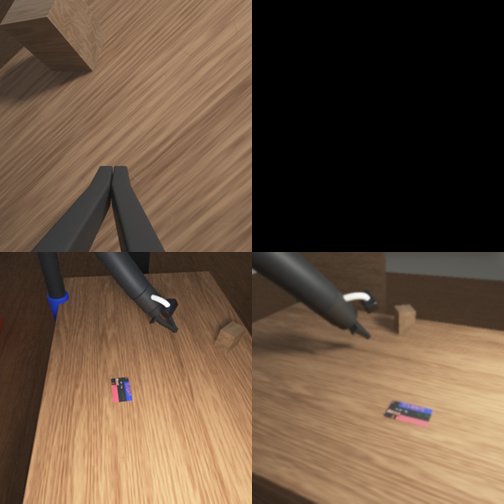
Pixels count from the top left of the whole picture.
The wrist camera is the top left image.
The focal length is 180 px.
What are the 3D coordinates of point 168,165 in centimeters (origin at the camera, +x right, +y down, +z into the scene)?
(3.3, 3.1, 14.2)

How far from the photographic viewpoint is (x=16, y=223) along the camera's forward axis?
0.575 ft

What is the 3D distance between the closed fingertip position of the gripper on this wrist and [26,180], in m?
0.131

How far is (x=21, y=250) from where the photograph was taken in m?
0.163

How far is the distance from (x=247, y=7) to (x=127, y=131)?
0.521 ft

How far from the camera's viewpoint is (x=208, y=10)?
0.599ft

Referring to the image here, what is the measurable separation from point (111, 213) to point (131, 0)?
0.248 metres

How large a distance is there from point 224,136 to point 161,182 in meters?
0.058

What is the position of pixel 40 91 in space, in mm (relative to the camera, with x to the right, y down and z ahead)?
(-109, -44, 235)

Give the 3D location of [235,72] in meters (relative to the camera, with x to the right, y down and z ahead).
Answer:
(0.090, -0.044, 0.149)

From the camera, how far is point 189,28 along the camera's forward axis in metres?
0.184

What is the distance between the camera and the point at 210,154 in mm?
134

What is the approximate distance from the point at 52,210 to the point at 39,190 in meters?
0.026

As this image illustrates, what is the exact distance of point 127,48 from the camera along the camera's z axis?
20.6 centimetres

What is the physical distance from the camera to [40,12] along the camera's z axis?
0.516 ft

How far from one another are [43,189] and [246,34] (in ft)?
0.765

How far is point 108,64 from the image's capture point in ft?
0.680

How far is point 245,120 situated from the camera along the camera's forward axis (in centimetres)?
13.3

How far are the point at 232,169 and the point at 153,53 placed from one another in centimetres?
13.1
